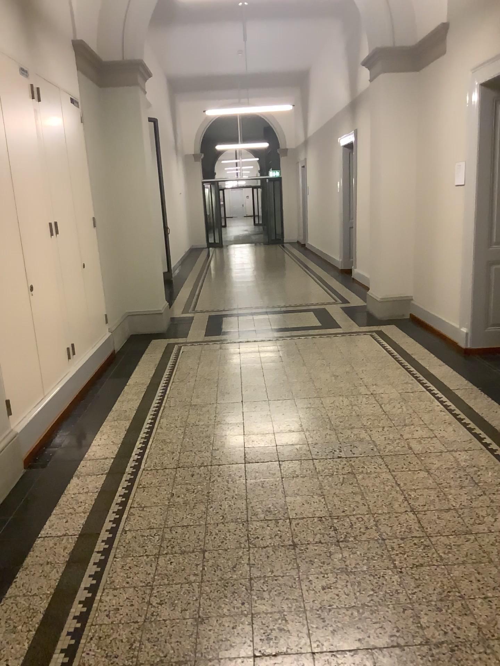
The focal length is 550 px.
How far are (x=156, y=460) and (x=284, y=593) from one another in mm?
1367

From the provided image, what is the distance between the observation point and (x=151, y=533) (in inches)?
102

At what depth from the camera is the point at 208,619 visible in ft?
6.69

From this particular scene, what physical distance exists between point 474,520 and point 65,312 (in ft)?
10.8

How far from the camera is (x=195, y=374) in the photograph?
187 inches

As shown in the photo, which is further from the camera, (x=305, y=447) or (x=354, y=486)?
(x=305, y=447)

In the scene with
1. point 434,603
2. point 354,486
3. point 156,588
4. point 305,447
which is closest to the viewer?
point 434,603

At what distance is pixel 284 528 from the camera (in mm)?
2568

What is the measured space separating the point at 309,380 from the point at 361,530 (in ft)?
6.85

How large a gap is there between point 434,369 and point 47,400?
305 centimetres

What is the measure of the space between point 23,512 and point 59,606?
812mm

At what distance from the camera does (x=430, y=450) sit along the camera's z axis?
3.24 m

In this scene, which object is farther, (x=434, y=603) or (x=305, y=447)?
(x=305, y=447)

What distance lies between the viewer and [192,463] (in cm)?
325

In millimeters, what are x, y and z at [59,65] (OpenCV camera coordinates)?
(-1589, -2194, 4652)

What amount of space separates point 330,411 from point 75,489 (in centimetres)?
179

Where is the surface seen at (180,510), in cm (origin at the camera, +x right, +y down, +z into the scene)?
(-35, 93, 278)

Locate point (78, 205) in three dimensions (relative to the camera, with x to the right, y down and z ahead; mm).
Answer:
(-1522, -1072, 4930)

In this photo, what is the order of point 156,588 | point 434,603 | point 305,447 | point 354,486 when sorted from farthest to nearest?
1. point 305,447
2. point 354,486
3. point 156,588
4. point 434,603

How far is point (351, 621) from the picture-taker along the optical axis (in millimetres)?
1996

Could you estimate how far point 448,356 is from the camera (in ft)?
16.2

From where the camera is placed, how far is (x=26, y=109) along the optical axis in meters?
3.65
